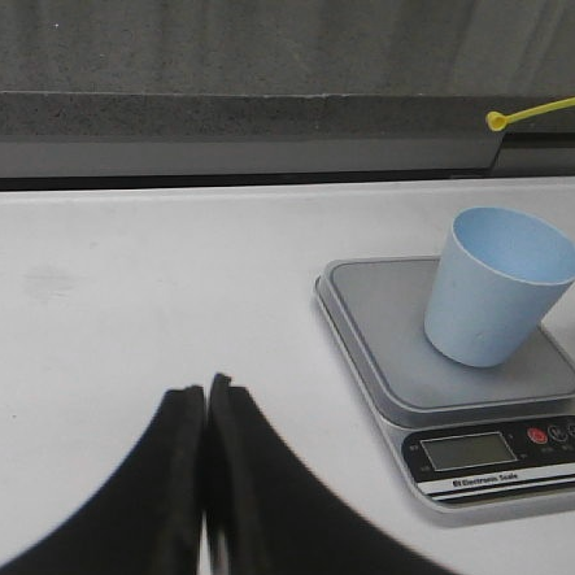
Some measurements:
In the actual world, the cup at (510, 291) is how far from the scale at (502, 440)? 9.7 centimeters
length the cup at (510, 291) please 9.9 centimeters
